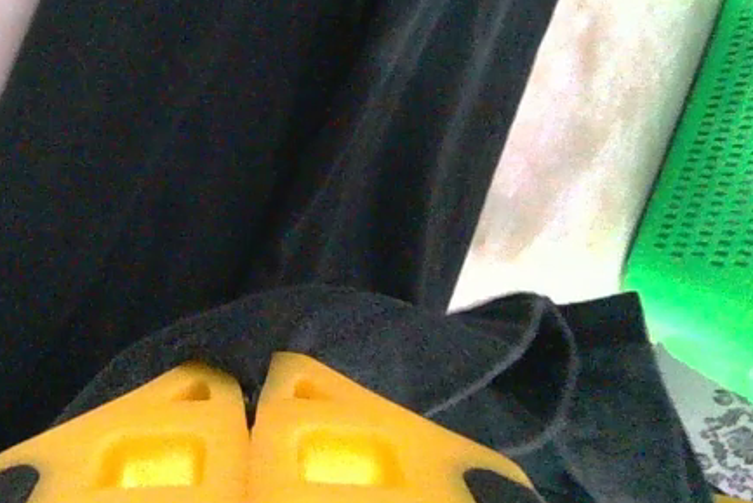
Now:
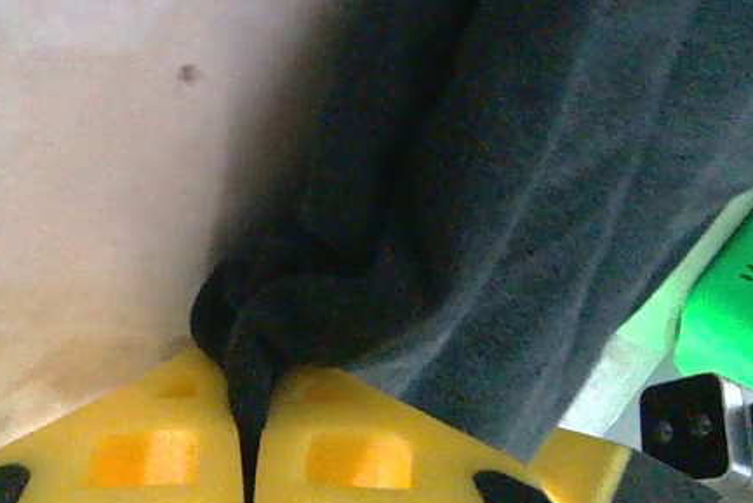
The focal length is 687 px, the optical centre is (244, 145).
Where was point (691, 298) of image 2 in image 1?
[628, 270]
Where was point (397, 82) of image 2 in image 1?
[70, 145]
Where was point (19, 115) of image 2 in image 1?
out of view
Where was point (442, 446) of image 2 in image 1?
on the gripper
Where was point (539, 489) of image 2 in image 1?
on the gripper
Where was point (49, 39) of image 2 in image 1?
out of view
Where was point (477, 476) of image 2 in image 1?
on the gripper
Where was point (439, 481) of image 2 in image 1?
on the gripper
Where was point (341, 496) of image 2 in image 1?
on the gripper
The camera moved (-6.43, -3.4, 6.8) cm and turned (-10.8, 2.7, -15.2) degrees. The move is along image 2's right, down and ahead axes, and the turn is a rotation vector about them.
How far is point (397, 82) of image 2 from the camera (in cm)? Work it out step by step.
Same point in image 1: (70, 145)
Lens distortion: small
Without the rotation = (70, 145) rotated by (10.8, -2.7, 15.2) degrees = (55, -38)
Parallax in x = 55 − 397 = -342 px
Pixels from centre = 55 − 244 = -189 px
Depth = (focal length × move right − pixels from centre × move ahead) / parallax = (687 × (-6.43) − (-189) × 6.8) / (-342) = (-4417.41 − (-1285.2)) / (-342) = -3132.21 / (-342) = 9.2 cm
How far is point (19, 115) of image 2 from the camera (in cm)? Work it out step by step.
Same point in image 1: out of view, so can't triangulate
Depth ≈ 6.2 cm
